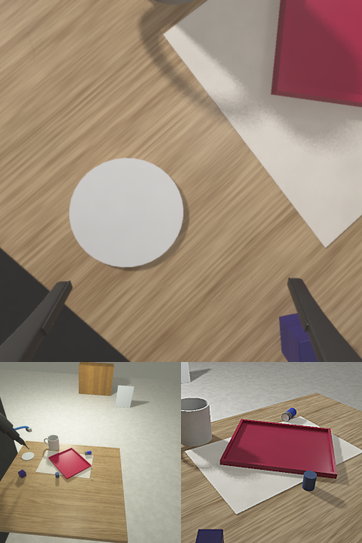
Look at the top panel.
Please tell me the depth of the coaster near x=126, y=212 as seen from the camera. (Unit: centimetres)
It's about 20.9 cm away.
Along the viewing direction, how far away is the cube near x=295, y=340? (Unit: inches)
Approximately 7.9 in.
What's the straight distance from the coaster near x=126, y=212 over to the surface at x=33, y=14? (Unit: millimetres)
Just about 161 mm.
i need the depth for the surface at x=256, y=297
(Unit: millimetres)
The surface at x=256, y=297 sits about 228 mm away.
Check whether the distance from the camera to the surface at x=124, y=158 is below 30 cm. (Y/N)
Y
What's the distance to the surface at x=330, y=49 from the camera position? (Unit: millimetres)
Roughly 212 mm.
